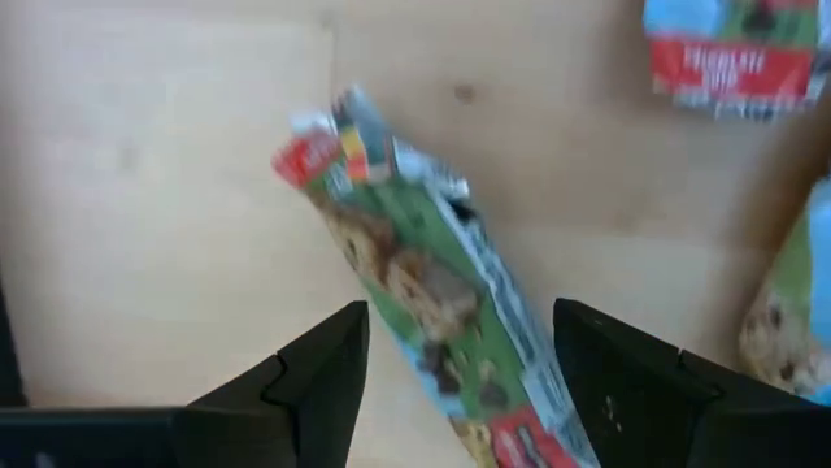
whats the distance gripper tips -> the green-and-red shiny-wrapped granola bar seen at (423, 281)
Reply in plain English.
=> The green-and-red shiny-wrapped granola bar seen at (423, 281) sits 14 mm from the gripper's fingertips.
